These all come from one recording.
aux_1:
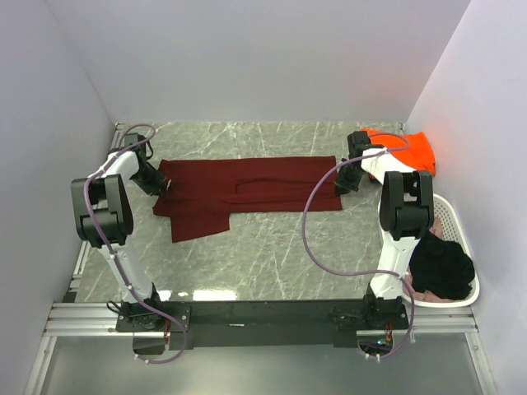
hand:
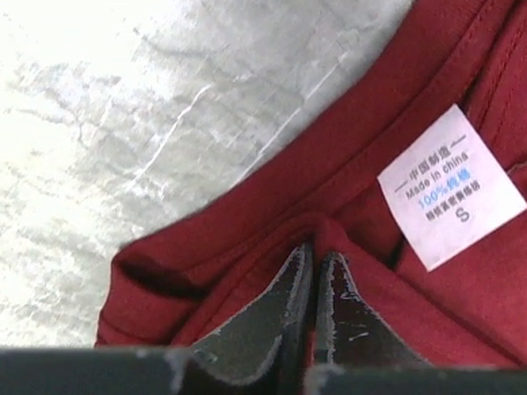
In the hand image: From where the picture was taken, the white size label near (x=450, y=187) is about 140 mm away.
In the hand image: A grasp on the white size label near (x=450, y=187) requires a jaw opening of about 31 mm.
